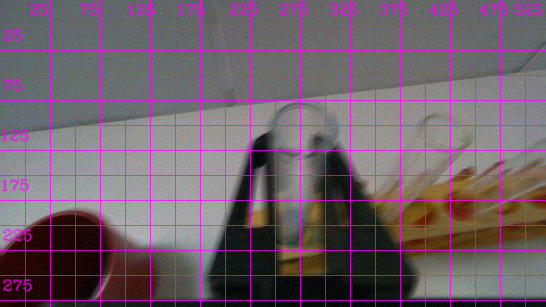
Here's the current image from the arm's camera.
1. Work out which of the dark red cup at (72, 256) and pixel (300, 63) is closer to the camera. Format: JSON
{"result": "dark red cup at (72, 256)"}
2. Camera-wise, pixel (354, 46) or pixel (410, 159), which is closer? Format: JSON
{"result": "pixel (410, 159)"}
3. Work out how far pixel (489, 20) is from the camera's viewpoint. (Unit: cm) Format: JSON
{"result_cm": 30.2}
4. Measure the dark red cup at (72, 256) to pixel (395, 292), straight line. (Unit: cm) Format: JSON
{"result_cm": 25.9}
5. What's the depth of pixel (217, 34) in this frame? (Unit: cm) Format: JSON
{"result_cm": 28.1}
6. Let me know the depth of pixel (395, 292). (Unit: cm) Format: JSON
{"result_cm": 6.6}
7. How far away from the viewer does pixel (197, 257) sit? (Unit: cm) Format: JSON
{"result_cm": 26.7}
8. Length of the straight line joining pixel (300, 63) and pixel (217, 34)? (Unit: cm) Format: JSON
{"result_cm": 10.0}
